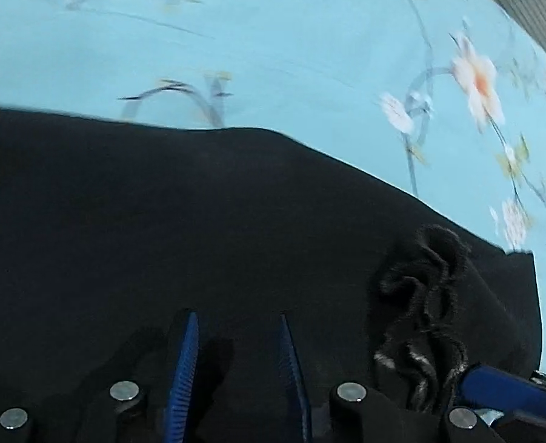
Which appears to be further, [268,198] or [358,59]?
[358,59]

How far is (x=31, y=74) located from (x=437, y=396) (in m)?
0.28

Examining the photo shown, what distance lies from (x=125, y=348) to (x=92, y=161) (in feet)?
0.27

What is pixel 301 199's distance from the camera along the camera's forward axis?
19.0cm

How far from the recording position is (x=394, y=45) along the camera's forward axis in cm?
30.3

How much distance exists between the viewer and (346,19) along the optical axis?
281 mm

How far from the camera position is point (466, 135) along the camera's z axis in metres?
0.34

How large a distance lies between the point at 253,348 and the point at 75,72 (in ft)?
0.60

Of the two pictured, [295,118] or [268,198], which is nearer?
[268,198]

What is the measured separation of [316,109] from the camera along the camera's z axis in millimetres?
253

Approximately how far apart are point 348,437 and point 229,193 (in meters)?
0.13

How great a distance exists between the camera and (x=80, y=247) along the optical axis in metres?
0.14

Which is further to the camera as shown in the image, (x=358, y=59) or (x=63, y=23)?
(x=358, y=59)

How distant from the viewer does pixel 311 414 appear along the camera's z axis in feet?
0.25

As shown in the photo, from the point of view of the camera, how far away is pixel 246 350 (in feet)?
0.52

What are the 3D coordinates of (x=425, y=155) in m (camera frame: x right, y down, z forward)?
(0.131, -0.056, 0.299)

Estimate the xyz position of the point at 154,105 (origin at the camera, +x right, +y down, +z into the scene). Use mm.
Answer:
(-69, -69, 205)

